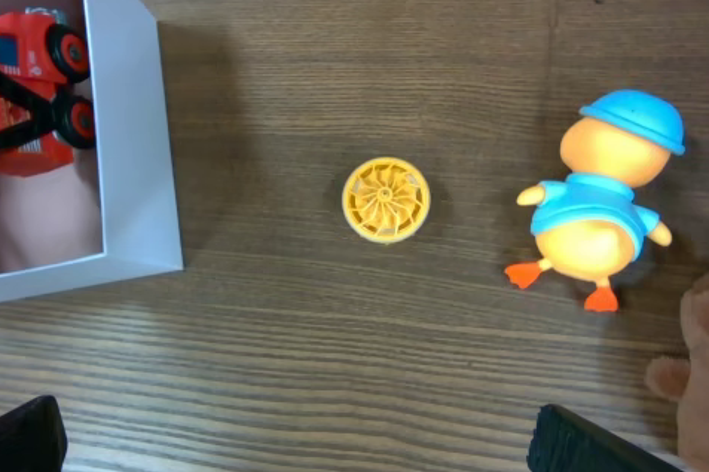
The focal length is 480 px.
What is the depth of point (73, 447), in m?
0.329
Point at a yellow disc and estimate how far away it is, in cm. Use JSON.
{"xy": [385, 189], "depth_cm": 28.6}
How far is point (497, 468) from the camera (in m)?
0.278
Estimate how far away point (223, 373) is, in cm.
31.6
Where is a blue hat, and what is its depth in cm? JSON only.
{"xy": [635, 112], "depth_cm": 24.3}
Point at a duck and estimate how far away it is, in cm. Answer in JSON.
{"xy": [623, 141], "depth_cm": 24.7}
